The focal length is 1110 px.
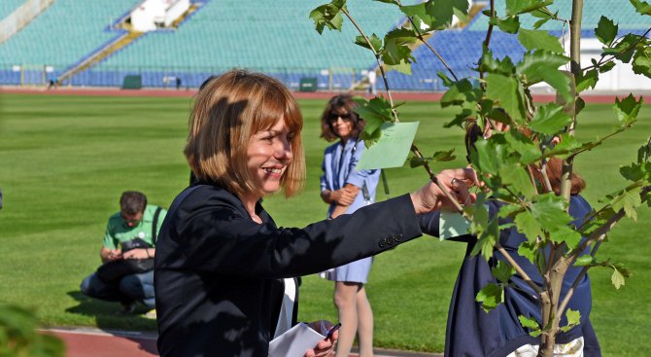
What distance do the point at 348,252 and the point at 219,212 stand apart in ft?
1.15

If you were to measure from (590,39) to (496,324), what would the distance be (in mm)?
50540

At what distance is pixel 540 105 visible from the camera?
202cm

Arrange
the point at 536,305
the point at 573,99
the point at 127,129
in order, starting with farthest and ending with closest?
the point at 127,129, the point at 536,305, the point at 573,99

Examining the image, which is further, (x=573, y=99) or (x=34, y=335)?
(x=573, y=99)

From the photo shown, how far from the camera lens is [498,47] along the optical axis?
56.5 metres

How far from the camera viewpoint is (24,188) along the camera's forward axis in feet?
60.3

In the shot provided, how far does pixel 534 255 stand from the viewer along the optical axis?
7.54 feet

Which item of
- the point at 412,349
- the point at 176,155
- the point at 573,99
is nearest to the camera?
the point at 573,99

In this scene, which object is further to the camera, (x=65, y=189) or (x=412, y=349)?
(x=65, y=189)

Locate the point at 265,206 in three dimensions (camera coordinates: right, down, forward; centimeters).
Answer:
(-86, 41, 1602)

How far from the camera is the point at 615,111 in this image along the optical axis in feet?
7.64

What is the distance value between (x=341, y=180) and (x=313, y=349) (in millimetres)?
5393

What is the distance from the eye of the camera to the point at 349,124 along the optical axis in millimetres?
8164

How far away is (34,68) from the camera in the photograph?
66.1m

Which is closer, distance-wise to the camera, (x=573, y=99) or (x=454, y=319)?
(x=573, y=99)

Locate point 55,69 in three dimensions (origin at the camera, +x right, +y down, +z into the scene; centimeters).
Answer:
(-1618, -653, 6650)

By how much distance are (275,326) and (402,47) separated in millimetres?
997

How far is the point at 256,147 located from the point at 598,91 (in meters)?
54.8

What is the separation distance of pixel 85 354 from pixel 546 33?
6785 millimetres

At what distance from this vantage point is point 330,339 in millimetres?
2986

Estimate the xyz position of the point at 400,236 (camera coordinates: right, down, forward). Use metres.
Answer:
(0.17, 0.13, 2.55)

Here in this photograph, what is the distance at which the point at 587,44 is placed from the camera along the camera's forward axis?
4856 cm
